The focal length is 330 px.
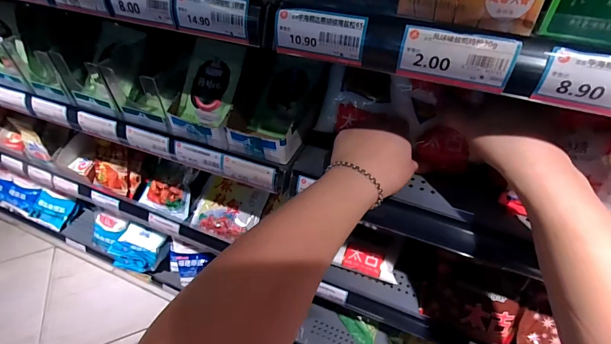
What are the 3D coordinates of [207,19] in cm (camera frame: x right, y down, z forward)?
(-8.9, -13.9, 30.2)

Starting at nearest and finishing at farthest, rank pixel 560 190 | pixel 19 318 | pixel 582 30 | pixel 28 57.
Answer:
pixel 582 30 → pixel 560 190 → pixel 28 57 → pixel 19 318

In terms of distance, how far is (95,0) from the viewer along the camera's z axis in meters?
0.34

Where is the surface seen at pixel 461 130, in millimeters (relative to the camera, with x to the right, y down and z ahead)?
(156, -41, 329)

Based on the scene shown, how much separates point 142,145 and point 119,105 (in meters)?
0.06

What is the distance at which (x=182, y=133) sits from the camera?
17.69 inches

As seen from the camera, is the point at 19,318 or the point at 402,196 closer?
the point at 402,196

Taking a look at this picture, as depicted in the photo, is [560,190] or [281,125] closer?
[560,190]

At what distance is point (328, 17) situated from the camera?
0.26m

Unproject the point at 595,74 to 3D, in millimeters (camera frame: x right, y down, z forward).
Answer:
(188, -63, 215)

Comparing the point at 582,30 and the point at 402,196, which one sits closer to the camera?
the point at 582,30

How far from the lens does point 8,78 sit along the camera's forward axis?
0.54m

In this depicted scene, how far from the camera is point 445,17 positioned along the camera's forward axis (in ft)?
0.81

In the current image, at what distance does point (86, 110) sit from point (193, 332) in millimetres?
435

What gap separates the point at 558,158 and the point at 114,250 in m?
0.89

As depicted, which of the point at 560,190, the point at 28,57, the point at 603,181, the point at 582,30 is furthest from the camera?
the point at 28,57

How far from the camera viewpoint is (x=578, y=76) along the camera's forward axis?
218 millimetres

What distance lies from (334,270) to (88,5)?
0.51 m

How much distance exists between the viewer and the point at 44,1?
363 millimetres

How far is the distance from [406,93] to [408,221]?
0.506ft

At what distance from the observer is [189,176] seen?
660 mm

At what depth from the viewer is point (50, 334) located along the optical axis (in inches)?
34.13

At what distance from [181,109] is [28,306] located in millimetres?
883
